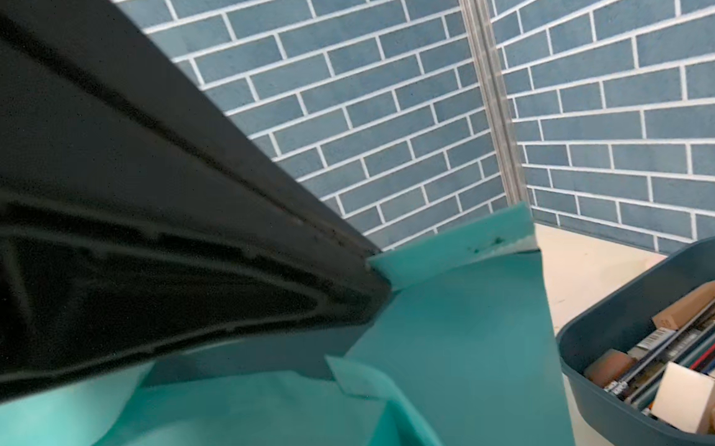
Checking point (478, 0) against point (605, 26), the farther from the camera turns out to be point (478, 0).
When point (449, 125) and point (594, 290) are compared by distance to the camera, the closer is point (594, 290).
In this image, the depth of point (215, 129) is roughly 0.080 m.
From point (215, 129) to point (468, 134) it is 0.789 m.
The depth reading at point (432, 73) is 0.787 m.
